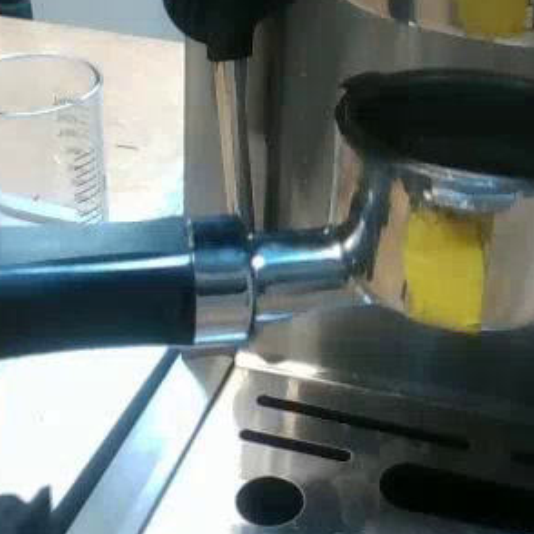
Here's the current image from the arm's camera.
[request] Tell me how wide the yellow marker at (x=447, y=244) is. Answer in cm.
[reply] 1.5 centimetres.
